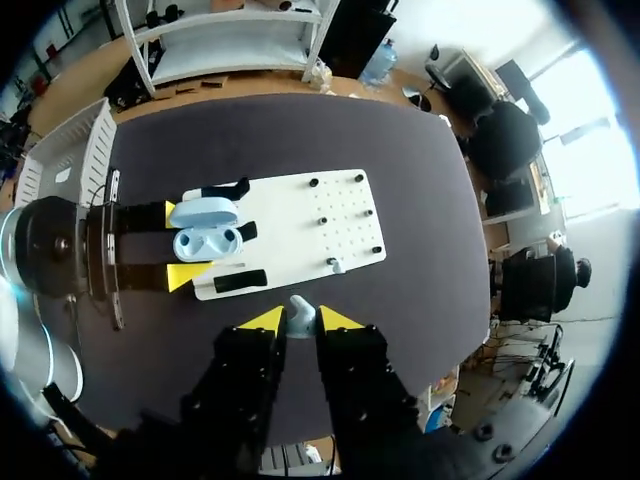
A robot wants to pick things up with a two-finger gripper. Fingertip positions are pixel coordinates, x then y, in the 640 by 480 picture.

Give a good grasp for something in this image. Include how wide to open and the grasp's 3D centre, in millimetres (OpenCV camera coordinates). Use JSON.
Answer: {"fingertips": [[237, 264], [244, 295]], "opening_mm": 42, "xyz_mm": [-89, 62, 266]}

